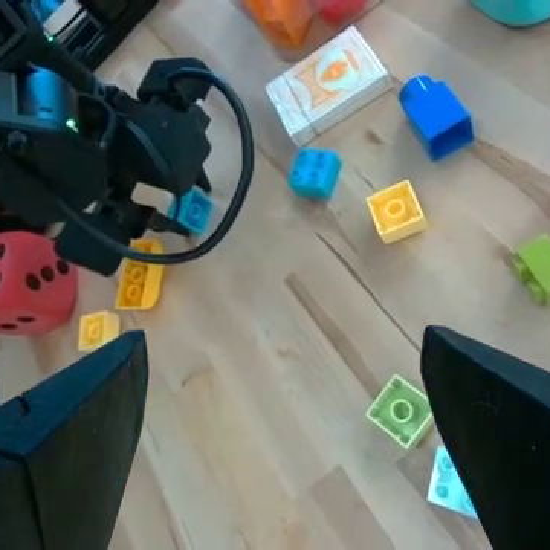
Prompt: Which lateral direction should the green block at (397, 413) be displaced in so that it is horizontally centred in the frame, the camera remaining stationary?
Response: Left.

Prompt: The gripper's maximum opening is 8 centimetres. Is the small light-teal four-stud block at (317, 165) too wide to go between the fingers?
Response: No.

Prompt: Given the location of the green block at (397, 413), what camera-frame translation (left/right, up/down, forward/back) would bring the small light-teal four-stud block at (317, 165) to it? Roughly is fine.
Response: 4 centimetres to the right / 17 centimetres down / 9 centimetres back.

